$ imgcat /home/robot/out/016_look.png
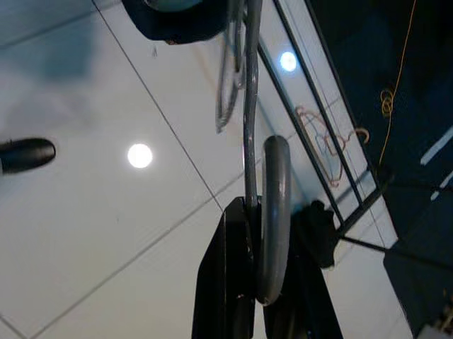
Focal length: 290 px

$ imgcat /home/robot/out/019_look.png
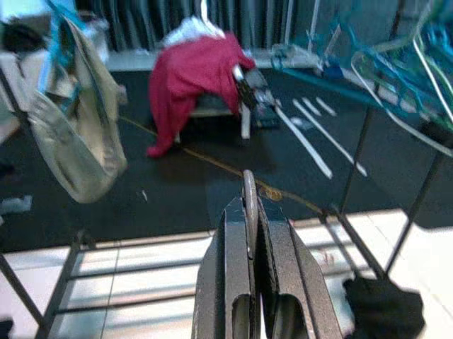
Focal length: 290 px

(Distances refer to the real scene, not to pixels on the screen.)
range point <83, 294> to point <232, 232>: 107.4 centimeters.
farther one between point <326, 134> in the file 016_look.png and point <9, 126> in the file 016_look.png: Point <326, 134> in the file 016_look.png.
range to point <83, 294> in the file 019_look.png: 94.9 centimeters.
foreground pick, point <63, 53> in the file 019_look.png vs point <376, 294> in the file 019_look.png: Point <63, 53> in the file 019_look.png.
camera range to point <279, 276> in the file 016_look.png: 6.6 centimeters.
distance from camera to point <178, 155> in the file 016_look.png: 79.5 centimeters.
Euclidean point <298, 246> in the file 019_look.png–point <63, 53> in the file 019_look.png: 47.6 centimeters.
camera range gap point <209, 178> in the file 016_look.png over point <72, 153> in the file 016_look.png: 16.9 centimeters.
